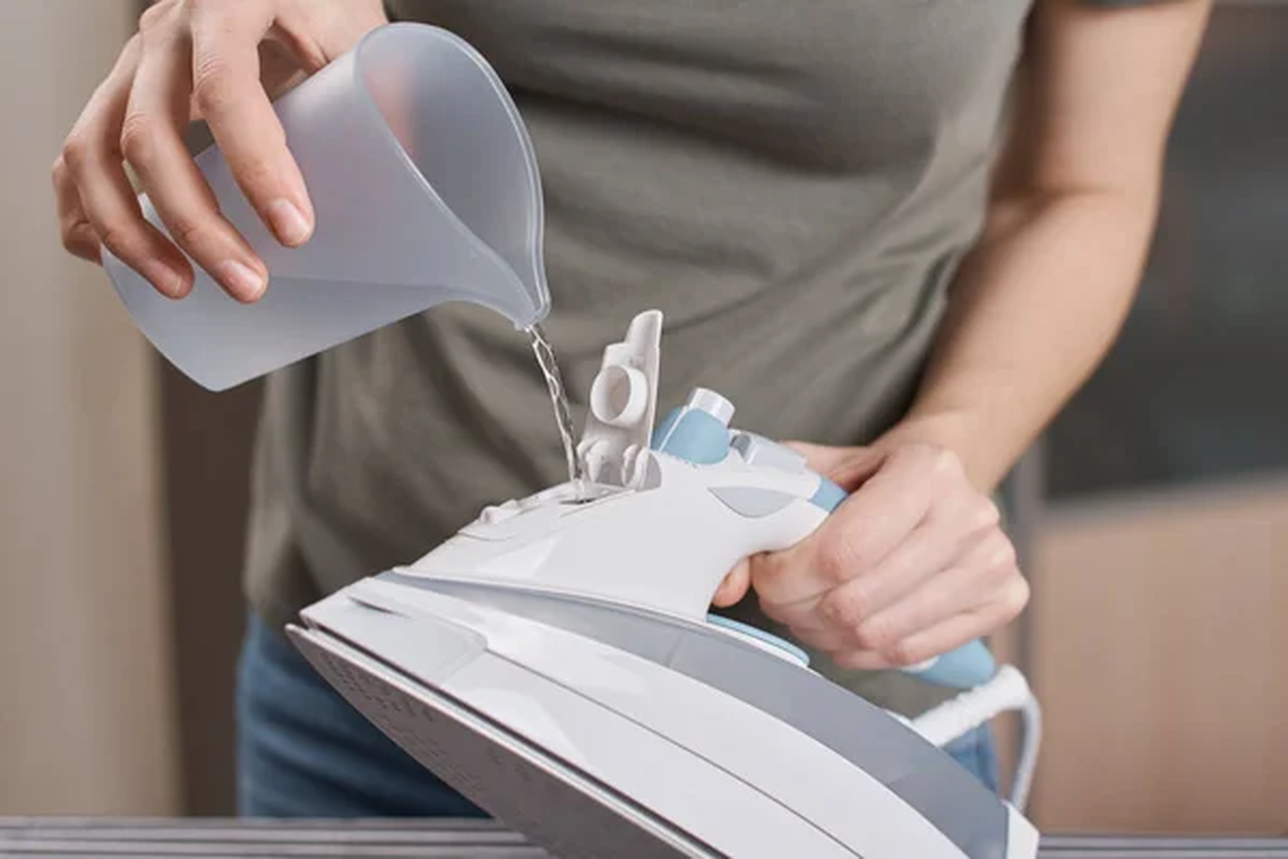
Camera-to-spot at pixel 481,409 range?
82.1 cm
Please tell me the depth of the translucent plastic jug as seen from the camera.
62.4 cm
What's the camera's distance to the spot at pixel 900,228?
82.9 cm
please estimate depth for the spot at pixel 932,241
84.9 cm
